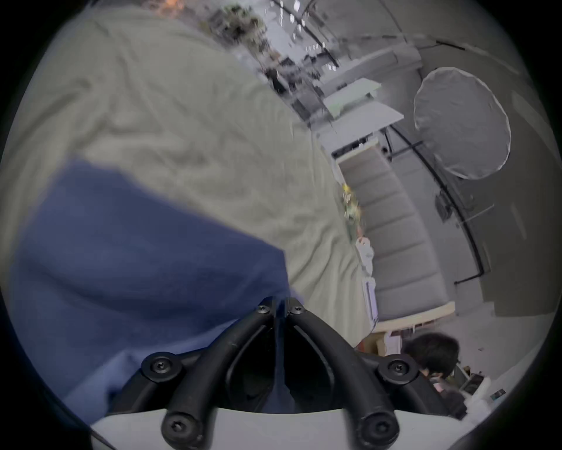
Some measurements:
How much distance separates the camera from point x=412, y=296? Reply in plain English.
Close to 0.547 meters.
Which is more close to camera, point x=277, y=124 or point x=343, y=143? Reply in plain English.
Closer: point x=277, y=124
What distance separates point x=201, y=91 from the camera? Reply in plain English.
Roughly 0.226 meters from the viewpoint.
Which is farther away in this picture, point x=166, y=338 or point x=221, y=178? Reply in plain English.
Point x=221, y=178 is more distant.
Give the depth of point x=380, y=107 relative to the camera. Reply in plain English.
Maybe 2.308 meters.
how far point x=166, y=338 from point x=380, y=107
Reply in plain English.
3.823 meters
